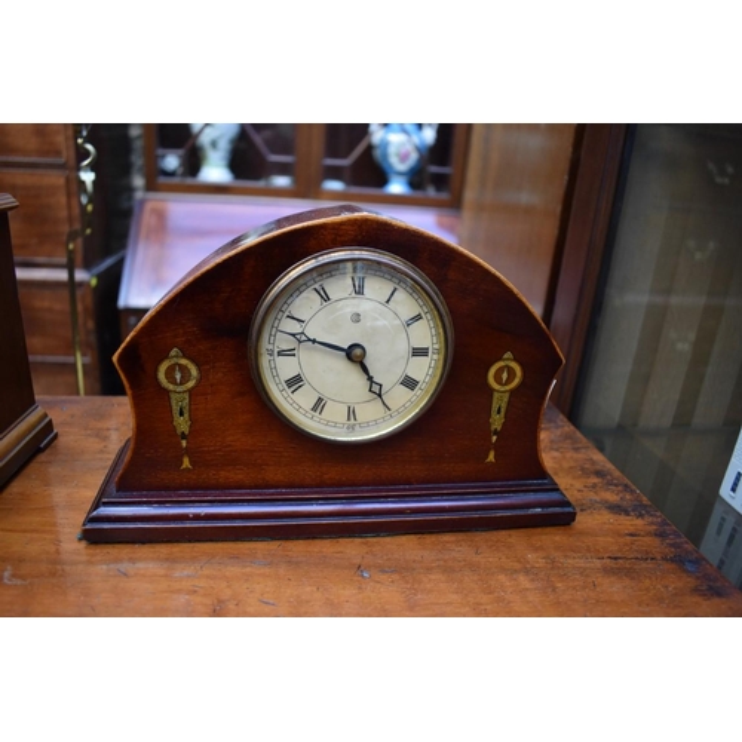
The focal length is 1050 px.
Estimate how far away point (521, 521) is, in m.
0.570
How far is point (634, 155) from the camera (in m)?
0.658
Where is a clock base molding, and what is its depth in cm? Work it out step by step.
Location: (318, 512)
Edges: (86, 517), (572, 508)
Size in the image = √((572 − 86)² + (517 − 508)²) = 486 px
Physical size ≈ 25.7 cm
Depth = focal length × physical size / size in the image = 1050 × 25.7 / 486 = 55.5 cm
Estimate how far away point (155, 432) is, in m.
0.537
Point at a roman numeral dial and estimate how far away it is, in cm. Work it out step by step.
Location: (350, 345)
Edges: (253, 374), (448, 316)
Size in the image = √((448 − 253)² + (374 − 316)²) = 203 px
Physical size ≈ 10.4 cm
Depth = focal length × physical size / size in the image = 1050 × 10.4 / 203 = 53.8 cm
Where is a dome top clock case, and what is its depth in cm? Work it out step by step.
Location: (331, 394)
Edges: (135, 416), (558, 362)
Size in the image = √((558 − 135)² + (416 − 362)²) = 426 px
Physical size ≈ 22.0 cm
Depth = focal length × physical size / size in the image = 1050 × 22.0 / 426 = 54.2 cm
